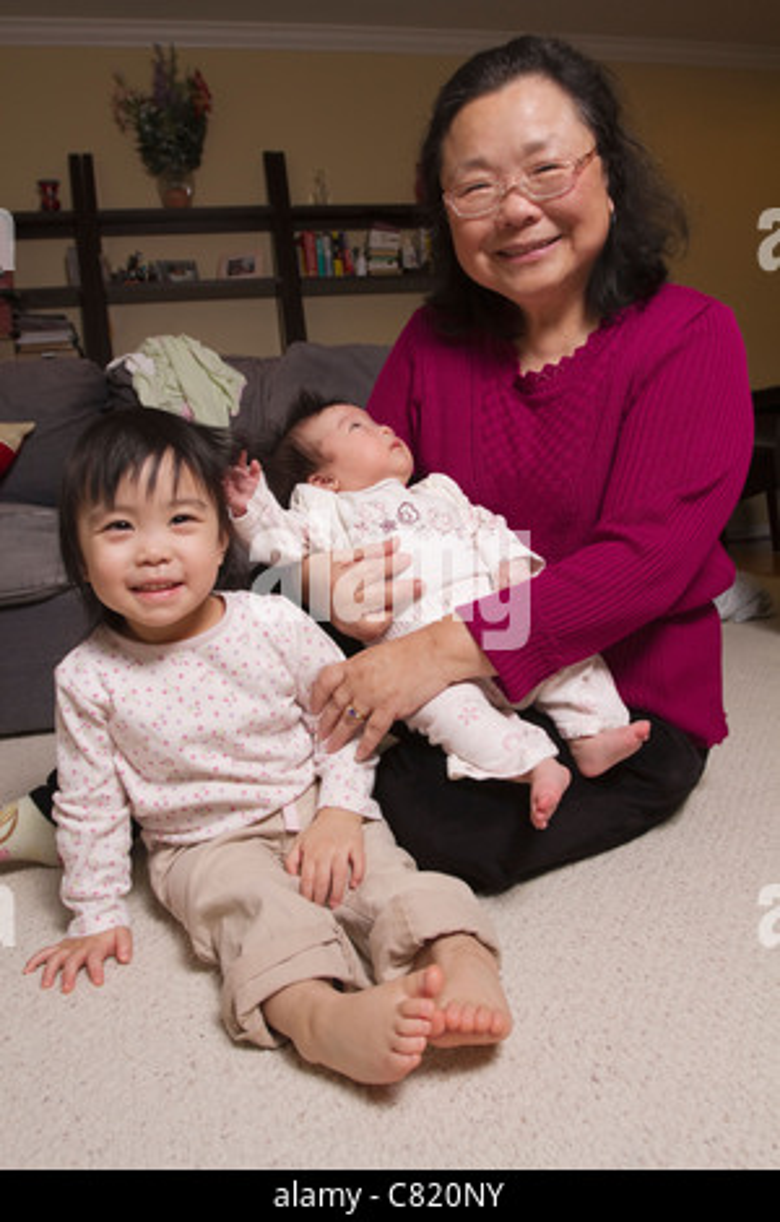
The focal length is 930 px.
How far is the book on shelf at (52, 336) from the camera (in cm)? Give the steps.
Endpoints: (14, 333), (79, 336)
Physical size ≈ 29.6 cm
Size in pixels = √((79 - 14)² + (336 - 333)²) = 65 px
Depth = focal length · physical size / size in pixels = 930 · 29.6 / 65 = 423.5 cm
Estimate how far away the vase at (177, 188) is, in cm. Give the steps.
Endpoints: (157, 190), (194, 190)
Physical size ≈ 17.8 cm
Size in pixels = 194 - 157 = 37 px
Depth = focal length · physical size / size in pixels = 930 · 17.8 / 37 = 447.4 cm
